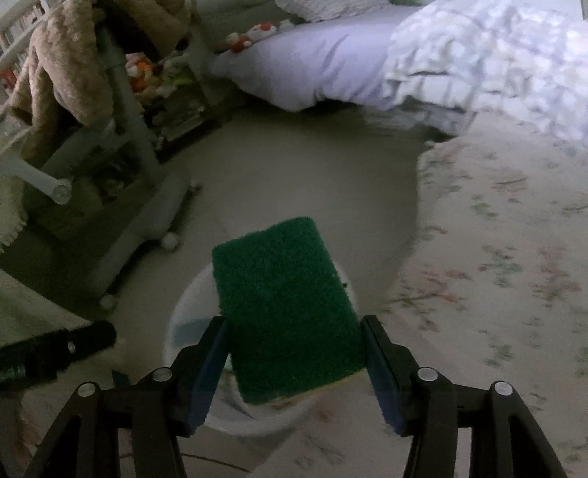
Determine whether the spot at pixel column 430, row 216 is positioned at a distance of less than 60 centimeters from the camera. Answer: Yes
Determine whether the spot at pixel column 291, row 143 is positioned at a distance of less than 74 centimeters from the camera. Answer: No
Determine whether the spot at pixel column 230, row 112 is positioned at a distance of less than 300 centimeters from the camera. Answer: Yes
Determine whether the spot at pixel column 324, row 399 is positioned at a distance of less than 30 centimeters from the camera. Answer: Yes
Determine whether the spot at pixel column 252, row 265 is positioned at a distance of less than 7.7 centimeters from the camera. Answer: No
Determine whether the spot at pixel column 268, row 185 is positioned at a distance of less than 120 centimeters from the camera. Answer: Yes
